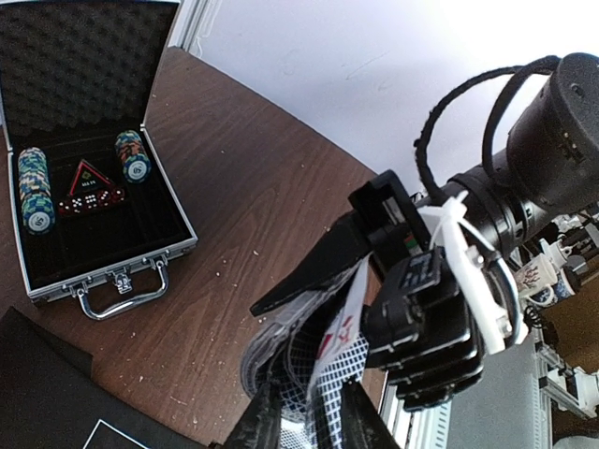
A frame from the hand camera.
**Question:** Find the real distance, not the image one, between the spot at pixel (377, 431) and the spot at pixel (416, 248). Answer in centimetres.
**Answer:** 9.3 centimetres.

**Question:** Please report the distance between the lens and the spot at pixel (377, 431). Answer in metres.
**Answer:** 0.063 metres.

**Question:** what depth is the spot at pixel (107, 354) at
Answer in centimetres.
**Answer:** 25.8 centimetres.

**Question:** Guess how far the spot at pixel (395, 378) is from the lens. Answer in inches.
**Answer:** 2.7 inches.

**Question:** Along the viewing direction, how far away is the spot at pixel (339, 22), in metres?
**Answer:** 0.575 metres.

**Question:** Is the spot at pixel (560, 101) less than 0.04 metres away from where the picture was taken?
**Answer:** No.

